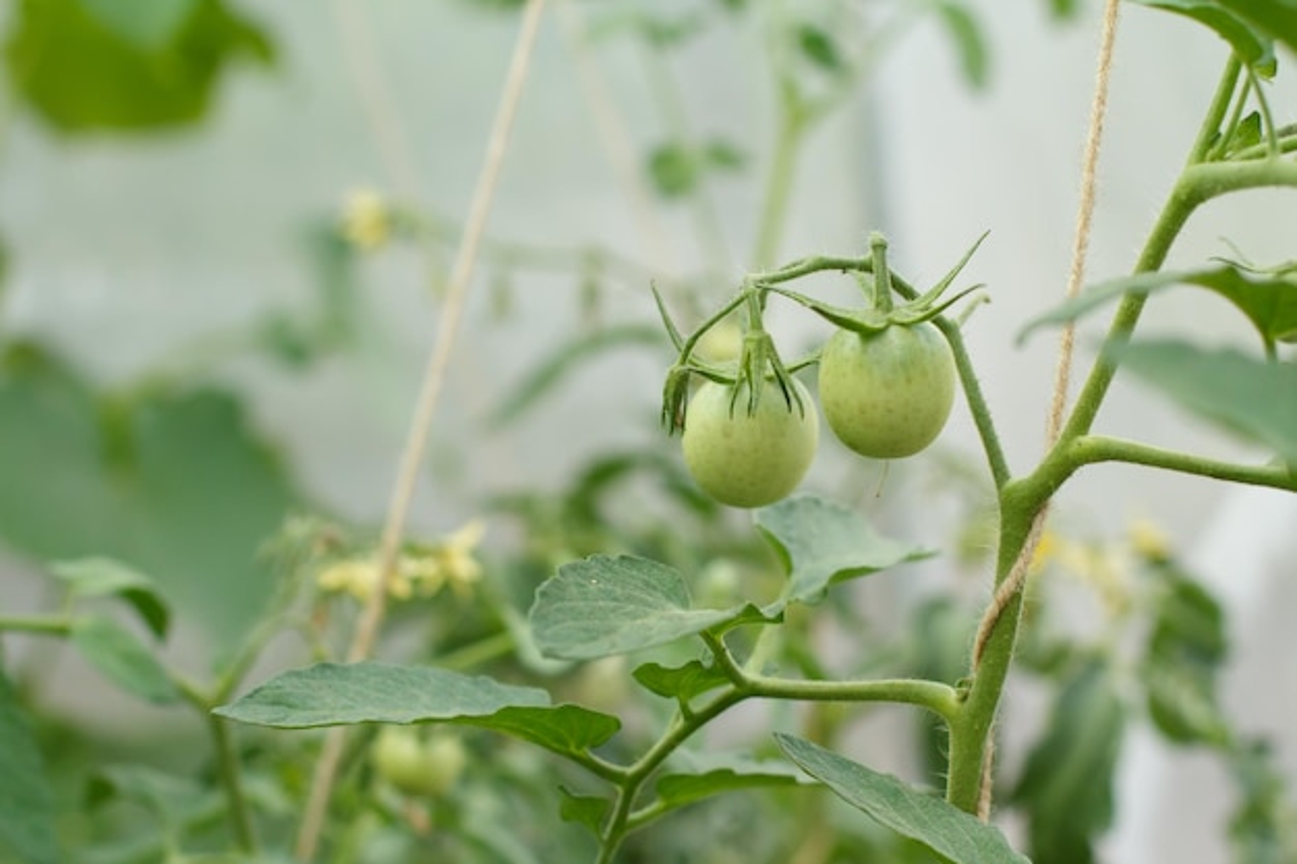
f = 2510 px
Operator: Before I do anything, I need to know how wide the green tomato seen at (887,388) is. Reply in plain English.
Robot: I'd put it at 1.1 in.
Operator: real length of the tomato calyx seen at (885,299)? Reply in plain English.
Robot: around 1.8 in
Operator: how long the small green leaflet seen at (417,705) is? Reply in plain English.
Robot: Approximately 3.4 in.
